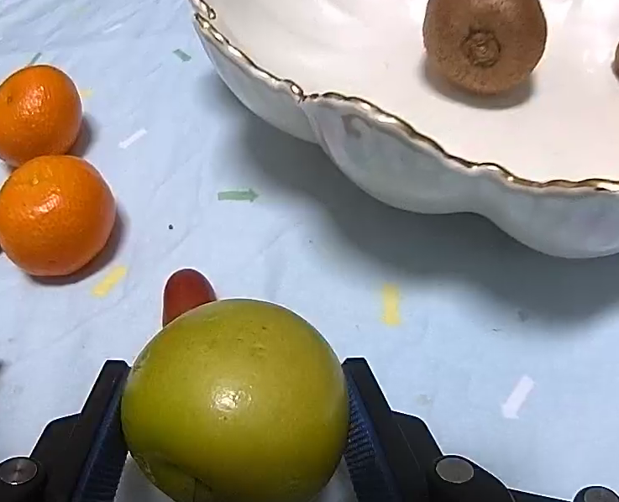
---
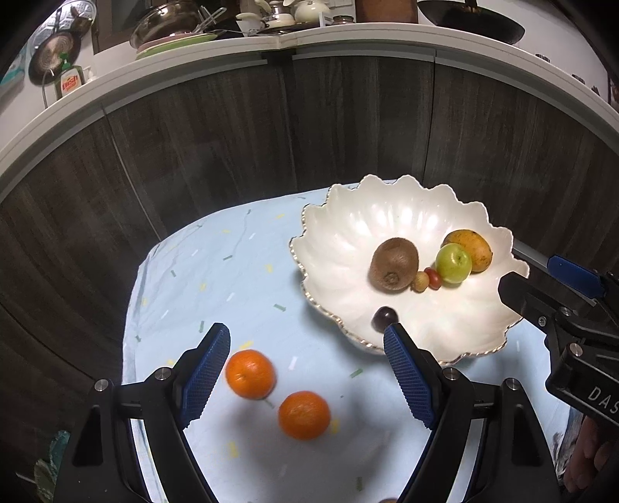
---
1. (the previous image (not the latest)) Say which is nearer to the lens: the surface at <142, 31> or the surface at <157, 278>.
the surface at <157, 278>
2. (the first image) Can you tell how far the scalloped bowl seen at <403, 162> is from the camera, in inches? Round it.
approx. 5 in
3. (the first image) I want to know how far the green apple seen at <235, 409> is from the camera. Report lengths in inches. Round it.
approx. 3 in
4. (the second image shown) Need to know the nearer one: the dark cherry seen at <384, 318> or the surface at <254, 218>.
the dark cherry seen at <384, 318>
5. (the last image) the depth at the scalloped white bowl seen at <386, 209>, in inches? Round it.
approx. 13 in
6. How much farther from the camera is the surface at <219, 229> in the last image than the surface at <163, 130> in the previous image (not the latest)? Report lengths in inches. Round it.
6 in
